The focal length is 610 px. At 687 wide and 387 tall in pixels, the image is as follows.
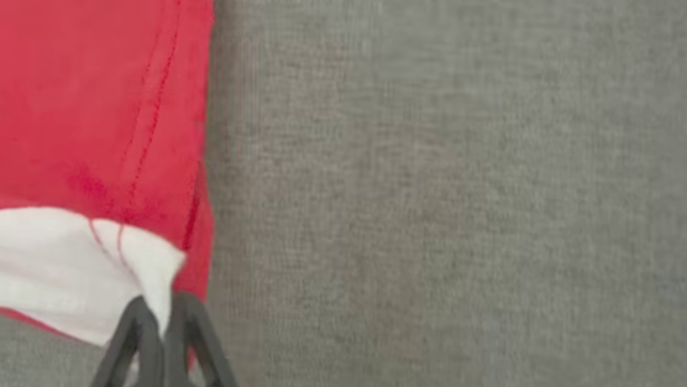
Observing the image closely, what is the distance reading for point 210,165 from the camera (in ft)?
0.61

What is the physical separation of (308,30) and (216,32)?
29 mm

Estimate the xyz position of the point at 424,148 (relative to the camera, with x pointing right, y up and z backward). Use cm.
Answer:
(2.2, 1.2, -18.7)

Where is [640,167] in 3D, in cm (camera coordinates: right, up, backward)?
(7.7, 0.5, -18.7)

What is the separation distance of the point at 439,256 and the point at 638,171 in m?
0.06

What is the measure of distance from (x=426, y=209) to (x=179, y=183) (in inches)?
2.76

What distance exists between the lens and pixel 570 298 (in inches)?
6.91

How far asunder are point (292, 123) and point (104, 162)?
0.191 feet

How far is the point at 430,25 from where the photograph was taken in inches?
7.89

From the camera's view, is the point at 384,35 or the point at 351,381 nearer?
the point at 351,381

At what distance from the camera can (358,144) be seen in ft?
0.61

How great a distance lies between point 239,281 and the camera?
17.4cm

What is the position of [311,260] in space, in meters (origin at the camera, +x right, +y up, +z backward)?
(-0.009, -0.019, -0.177)

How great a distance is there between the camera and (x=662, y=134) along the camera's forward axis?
7.49 inches

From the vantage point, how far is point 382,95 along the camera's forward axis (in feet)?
0.63

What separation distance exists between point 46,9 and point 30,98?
33 millimetres

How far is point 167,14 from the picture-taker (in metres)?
0.20

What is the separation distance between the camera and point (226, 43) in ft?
0.65

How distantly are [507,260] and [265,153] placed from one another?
7.4cm
